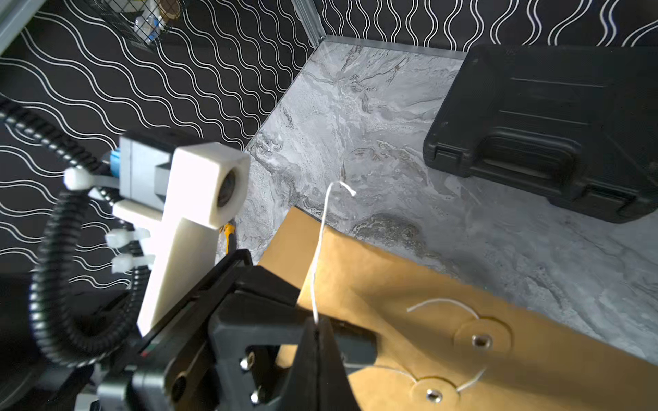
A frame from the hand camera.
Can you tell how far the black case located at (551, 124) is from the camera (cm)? I'd say 28.3cm.
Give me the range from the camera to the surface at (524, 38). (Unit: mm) The surface at (524, 38) sits about 390mm away.
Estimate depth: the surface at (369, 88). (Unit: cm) Depth: 51.3cm.
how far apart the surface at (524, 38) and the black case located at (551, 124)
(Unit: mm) It comes to 211mm.
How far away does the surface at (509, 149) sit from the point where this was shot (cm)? About 30.7cm from the camera.
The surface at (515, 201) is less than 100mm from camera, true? Nope
